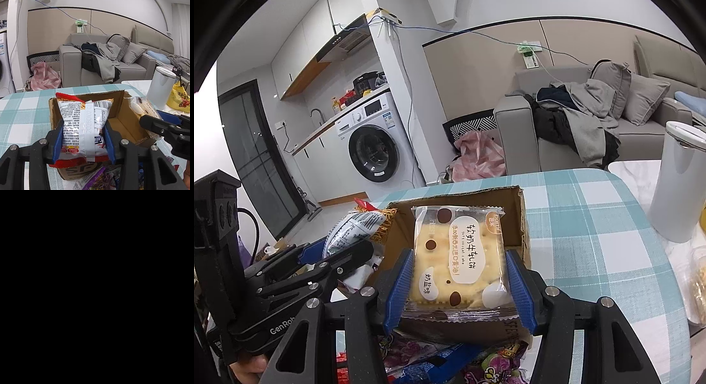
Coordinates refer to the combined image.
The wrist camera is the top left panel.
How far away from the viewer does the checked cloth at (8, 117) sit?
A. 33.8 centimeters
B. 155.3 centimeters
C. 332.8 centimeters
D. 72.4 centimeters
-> A
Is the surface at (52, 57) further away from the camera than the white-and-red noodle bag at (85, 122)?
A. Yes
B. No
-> A
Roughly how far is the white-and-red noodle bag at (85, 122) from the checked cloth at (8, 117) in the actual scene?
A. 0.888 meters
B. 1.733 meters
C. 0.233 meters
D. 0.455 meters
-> D
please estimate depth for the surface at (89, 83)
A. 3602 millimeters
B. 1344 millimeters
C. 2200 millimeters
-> B
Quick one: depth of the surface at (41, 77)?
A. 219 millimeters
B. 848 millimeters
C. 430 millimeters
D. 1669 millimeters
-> D
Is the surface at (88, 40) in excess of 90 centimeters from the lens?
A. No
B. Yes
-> B
